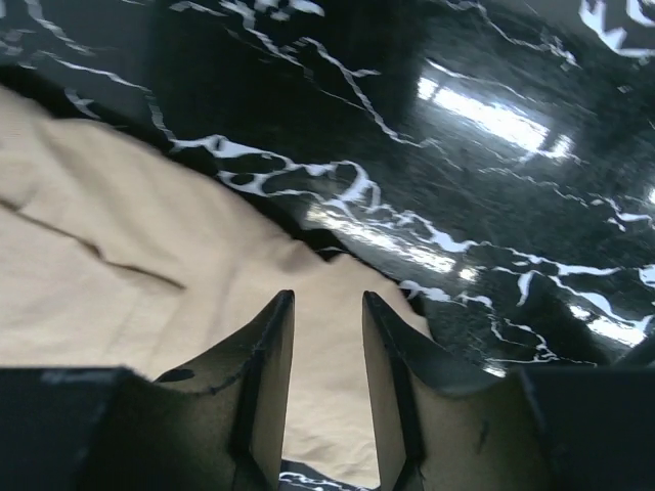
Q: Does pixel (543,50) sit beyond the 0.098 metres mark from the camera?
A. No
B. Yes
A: B
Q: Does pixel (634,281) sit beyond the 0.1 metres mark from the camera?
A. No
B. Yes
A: B
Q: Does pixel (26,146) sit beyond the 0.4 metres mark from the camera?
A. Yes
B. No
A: B
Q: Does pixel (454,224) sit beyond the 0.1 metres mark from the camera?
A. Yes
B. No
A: A
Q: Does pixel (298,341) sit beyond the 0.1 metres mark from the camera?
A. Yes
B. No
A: A
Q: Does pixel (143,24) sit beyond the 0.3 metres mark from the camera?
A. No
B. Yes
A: A
